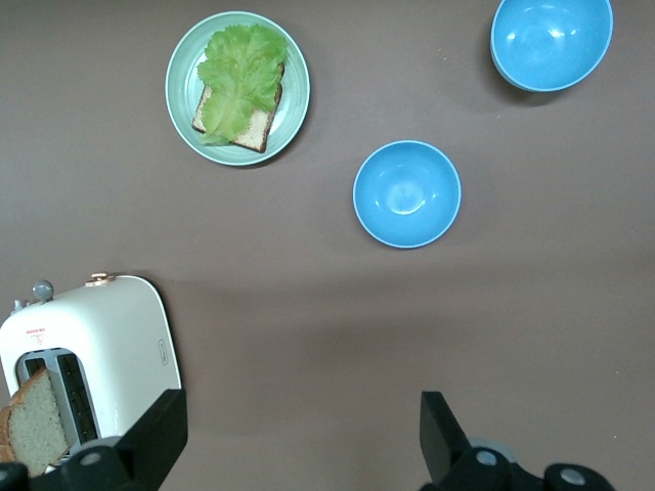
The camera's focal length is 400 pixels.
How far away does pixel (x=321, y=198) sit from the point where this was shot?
560 mm from the camera.
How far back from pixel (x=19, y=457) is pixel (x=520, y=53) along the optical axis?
That's about 73 mm.
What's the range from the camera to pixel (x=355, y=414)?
596 mm, roughly.
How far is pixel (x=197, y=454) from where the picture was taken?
It's 632 mm away.
